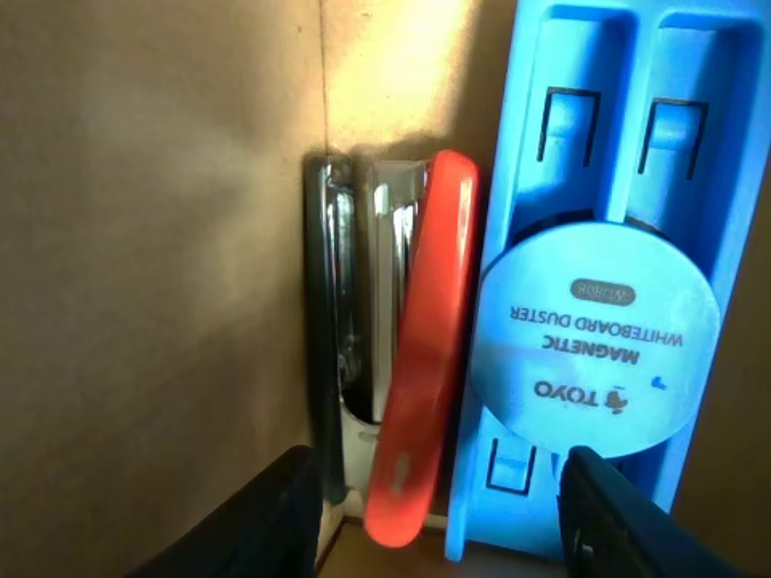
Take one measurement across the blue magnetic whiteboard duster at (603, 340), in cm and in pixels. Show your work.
True span ≈ 4.8 cm
Edges: (477, 326), (713, 353)
Span in pixels = √((713 − 477)² + (353 − 326)²) = 238 px
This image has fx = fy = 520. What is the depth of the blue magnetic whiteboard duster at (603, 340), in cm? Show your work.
Distance from the camera = focal length × true span / span in pixels = 520 × 4.8 / 238 = 10.5 cm
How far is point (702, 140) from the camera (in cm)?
10.7
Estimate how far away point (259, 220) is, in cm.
11.0
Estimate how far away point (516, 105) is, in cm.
10.4
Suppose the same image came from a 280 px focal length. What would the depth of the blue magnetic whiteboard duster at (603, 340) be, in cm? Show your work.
Distance from the camera = focal length × true span / span in pixels = 280 × 4.8 / 238 = 5.6 cm
